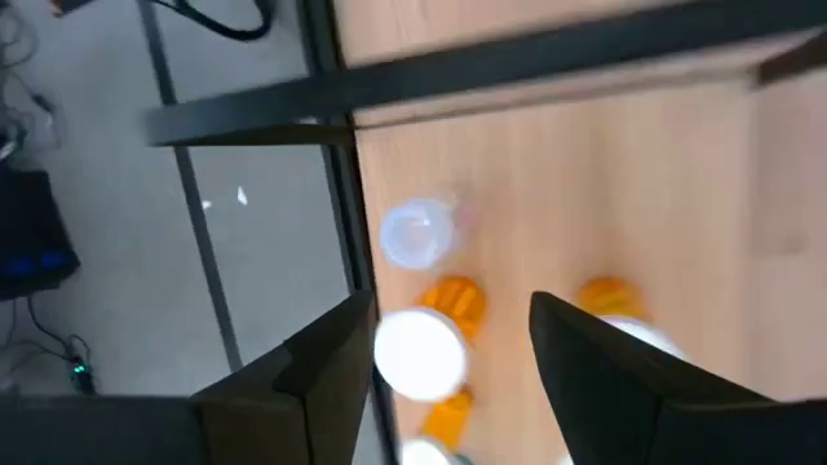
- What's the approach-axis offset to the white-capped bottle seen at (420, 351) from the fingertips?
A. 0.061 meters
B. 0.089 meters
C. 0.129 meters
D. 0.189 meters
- A
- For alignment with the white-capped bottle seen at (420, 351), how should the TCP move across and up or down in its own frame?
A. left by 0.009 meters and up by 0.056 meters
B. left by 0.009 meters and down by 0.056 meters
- B
